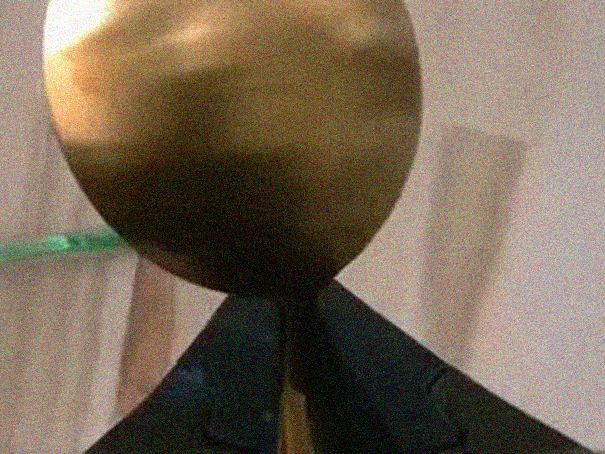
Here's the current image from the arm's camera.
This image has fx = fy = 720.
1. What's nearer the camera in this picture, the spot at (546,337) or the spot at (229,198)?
the spot at (229,198)
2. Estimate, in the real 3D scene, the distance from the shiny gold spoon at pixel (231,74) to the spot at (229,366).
around 0.032 meters
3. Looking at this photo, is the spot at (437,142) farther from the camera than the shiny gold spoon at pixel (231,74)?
yep
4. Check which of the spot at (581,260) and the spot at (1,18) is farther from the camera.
the spot at (581,260)
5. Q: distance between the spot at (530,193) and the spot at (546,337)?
around 0.050 meters
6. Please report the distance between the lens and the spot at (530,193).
around 0.260 meters
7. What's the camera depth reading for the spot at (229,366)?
around 0.074 meters
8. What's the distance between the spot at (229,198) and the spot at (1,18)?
around 0.169 meters
